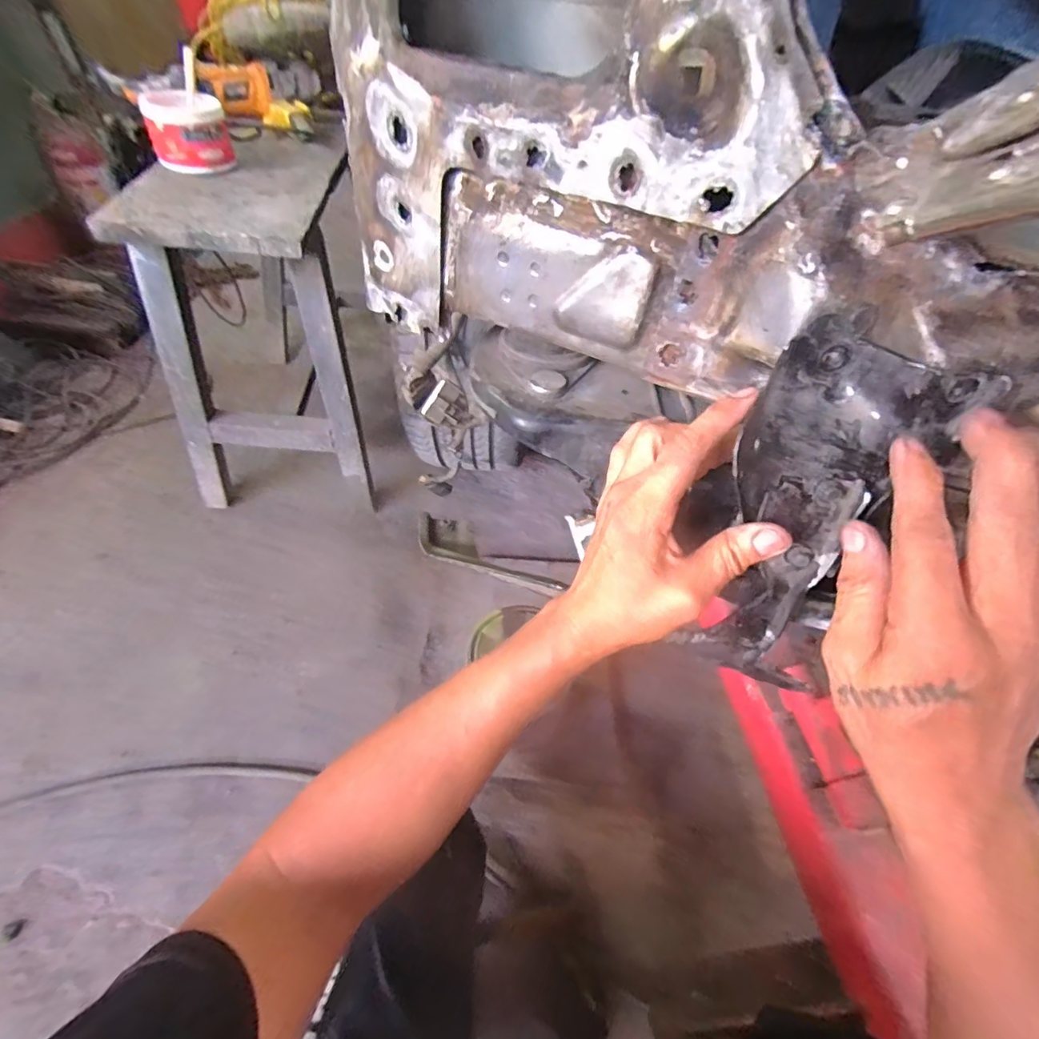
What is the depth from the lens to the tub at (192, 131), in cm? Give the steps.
Edges: (139, 94), (234, 166)
Actual size across the line of sight ≈ 18.3 cm
Apparent size = √((234 − 139)² + (166 − 94)²) = 119 px
Focal length ≈ 490 px
Depth = focal length × actual size ÷ apparent size = 490 × 18.3 ÷ 119 = 75.4 cm
